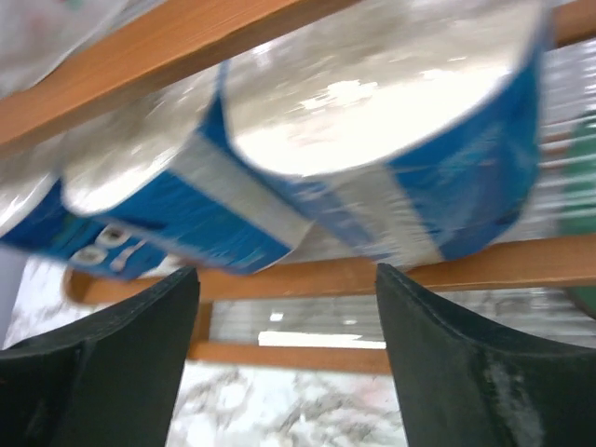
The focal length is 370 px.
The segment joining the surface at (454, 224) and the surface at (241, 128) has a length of 8.5 centimetres.
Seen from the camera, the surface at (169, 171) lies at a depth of 14.5 centimetres.
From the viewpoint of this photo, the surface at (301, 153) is 10.6 centimetres away.
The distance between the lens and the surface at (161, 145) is 14.5 centimetres.
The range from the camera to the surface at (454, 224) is 13.5 centimetres.
